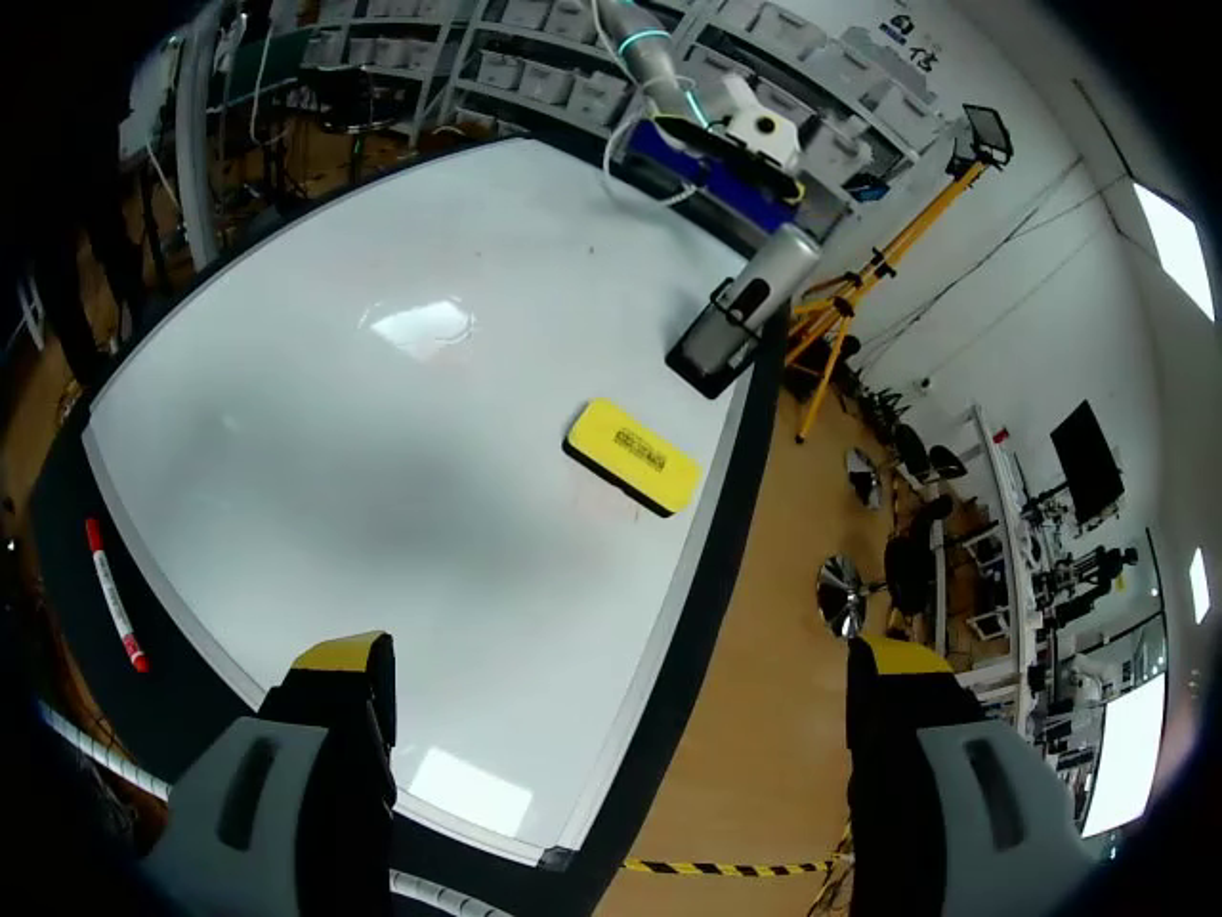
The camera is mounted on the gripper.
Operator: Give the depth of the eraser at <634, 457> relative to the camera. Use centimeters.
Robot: Approx. 32 centimeters
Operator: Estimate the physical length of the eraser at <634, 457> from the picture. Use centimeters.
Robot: Approx. 11 centimeters
